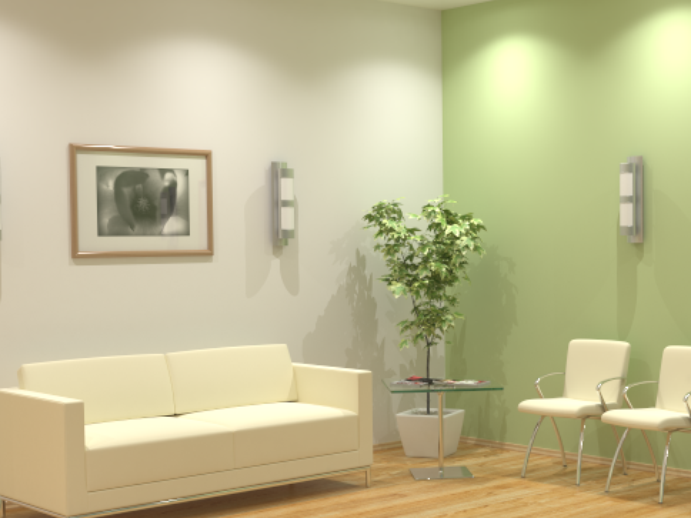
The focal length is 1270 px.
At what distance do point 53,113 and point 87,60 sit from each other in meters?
0.41

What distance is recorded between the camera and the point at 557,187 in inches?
352

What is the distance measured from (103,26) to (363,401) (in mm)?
2840

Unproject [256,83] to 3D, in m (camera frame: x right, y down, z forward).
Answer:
(-0.60, -1.20, 8.80)

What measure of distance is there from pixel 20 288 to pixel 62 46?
149 centimetres

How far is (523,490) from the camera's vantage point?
308 inches

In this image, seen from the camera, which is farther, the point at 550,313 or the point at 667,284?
the point at 550,313

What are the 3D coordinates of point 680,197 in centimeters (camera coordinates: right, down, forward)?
(218, -40, 809)

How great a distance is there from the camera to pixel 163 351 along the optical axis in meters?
8.36

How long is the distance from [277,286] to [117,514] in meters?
2.10

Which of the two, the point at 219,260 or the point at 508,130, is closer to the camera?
the point at 219,260

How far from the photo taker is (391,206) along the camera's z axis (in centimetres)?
912

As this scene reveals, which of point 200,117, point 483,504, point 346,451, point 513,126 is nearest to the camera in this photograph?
point 483,504

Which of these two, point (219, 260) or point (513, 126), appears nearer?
point (219, 260)

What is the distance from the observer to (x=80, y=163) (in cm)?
801

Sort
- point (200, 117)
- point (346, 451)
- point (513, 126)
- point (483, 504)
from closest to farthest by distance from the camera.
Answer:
point (483, 504)
point (346, 451)
point (200, 117)
point (513, 126)

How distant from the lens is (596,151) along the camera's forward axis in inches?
340

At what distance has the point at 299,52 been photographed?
29.6 ft

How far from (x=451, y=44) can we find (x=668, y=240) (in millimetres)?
2569

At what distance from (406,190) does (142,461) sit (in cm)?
343

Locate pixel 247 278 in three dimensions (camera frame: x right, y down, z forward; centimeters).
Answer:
(-66, 14, 876)

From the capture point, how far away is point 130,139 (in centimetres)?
822

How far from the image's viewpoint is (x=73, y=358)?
7.98 meters
